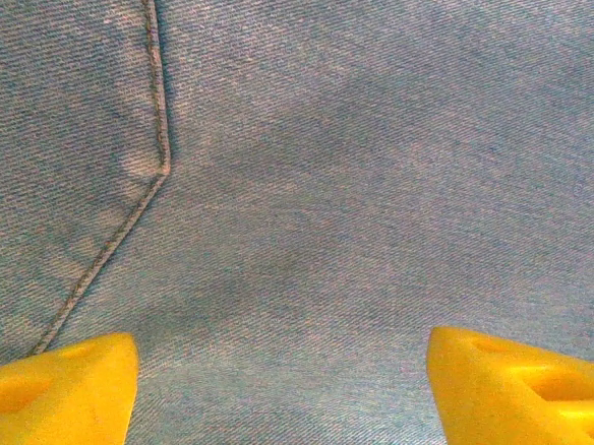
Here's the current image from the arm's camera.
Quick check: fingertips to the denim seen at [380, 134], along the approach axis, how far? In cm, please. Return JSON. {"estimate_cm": 7.4}
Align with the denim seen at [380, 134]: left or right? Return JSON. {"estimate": "right"}
